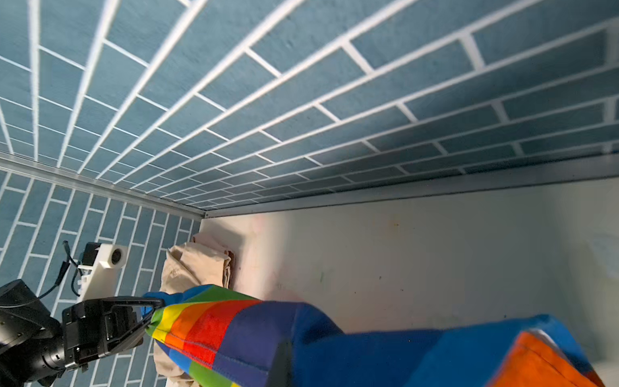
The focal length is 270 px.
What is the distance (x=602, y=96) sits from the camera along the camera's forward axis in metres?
0.213

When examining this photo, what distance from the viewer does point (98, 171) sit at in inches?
23.82

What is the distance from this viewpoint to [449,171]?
370 millimetres

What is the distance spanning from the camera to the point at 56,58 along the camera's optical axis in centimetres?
24.7

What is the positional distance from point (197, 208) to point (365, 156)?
659 mm

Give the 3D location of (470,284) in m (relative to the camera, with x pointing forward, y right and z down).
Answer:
(0.326, 0.183, 0.098)

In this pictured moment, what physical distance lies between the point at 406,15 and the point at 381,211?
0.291 m

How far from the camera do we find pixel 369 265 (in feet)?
1.374

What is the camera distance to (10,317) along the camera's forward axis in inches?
11.38

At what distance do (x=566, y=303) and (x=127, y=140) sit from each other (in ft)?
1.883

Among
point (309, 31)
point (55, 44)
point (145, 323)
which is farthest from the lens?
point (145, 323)

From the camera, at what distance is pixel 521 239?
12.13 inches

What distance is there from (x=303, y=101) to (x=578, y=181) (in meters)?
0.286

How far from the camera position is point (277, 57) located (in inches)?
8.67

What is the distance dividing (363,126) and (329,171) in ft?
0.441

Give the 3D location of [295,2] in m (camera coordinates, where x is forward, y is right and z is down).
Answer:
(0.174, -0.009, -0.115)

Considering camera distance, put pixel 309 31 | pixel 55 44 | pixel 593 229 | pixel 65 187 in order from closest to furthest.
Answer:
pixel 309 31 → pixel 55 44 → pixel 593 229 → pixel 65 187

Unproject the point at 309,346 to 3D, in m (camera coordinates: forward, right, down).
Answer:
(0.107, 0.000, 0.056)

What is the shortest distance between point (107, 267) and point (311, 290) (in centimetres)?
30.8

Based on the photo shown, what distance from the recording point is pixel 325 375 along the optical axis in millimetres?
91

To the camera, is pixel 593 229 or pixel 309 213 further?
pixel 309 213

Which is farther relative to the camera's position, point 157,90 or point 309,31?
point 157,90
